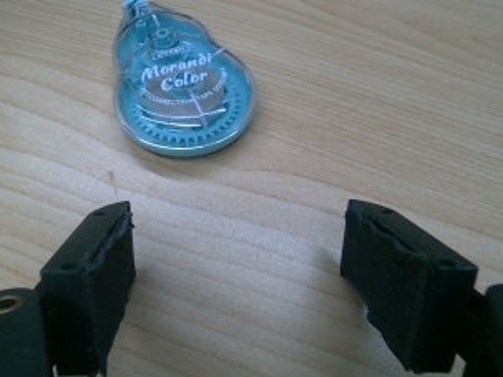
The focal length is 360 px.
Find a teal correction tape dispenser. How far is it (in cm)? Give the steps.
Position in the image: (183, 92)
Edge pixels: (117, 78), (251, 78)
Size in pixels = 251 − 117 = 134 px
True size ≈ 5.1 cm
Depth = focal length × true size ÷ size in pixels = 360 × 5.1 ÷ 134 = 13.7 cm
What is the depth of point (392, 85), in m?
0.15
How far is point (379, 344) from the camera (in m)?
0.10
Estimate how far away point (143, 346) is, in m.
0.10
